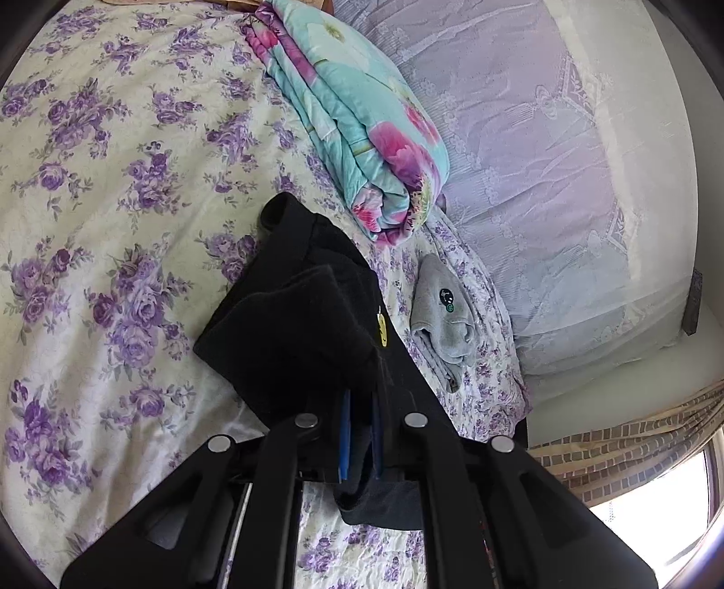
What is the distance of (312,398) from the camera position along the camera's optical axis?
0.09 metres

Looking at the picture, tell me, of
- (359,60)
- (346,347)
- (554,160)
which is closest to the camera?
(346,347)

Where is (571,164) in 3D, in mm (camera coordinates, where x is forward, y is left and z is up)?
(533, -585, 368)

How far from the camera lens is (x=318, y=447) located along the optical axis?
0.07 m

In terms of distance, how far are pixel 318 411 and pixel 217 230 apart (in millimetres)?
159

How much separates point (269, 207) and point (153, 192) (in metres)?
0.10

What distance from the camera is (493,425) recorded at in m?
0.86

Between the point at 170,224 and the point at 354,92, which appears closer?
the point at 170,224

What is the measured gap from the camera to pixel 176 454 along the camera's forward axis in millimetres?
114

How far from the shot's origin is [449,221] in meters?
0.74

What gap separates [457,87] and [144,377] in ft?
2.56

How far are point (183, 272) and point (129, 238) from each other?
0.04 m

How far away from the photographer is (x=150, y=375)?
0.386 ft

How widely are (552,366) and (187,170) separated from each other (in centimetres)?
122.8

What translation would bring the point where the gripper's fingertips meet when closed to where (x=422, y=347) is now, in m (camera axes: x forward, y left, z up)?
(0.362, -0.116, -0.054)

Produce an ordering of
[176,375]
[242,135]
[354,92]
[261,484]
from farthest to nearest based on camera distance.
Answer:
[354,92] → [242,135] → [176,375] → [261,484]

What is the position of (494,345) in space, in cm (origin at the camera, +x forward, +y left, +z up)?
(78.7, -42.1, -14.6)

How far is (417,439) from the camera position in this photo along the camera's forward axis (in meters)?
0.07

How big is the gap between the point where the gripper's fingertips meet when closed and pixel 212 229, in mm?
144

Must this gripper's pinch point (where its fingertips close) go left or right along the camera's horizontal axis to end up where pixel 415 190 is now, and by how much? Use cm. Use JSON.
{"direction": "right", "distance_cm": 7.5}

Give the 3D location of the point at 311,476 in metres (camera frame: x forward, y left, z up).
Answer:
(0.065, 0.013, -0.049)

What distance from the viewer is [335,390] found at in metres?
0.09

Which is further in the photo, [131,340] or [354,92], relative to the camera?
[354,92]

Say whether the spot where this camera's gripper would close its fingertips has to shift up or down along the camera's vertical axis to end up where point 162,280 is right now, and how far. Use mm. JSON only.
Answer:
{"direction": "up", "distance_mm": 45}

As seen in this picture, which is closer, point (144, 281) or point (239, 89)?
point (144, 281)

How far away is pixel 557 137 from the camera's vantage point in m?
0.51
